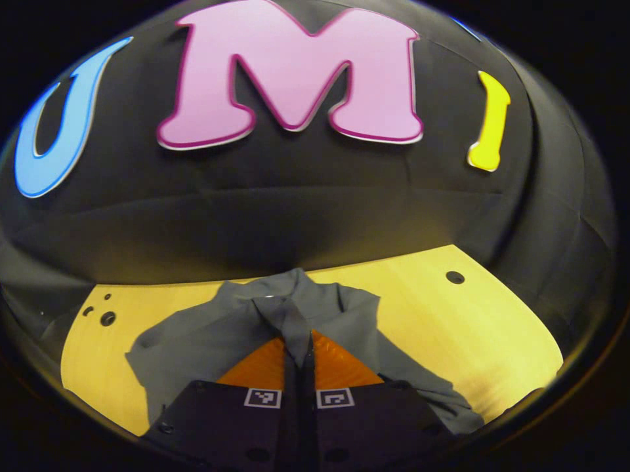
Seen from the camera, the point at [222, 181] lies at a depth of 245 mm.
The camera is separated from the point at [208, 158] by 217 mm.
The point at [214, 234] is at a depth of 302 mm.
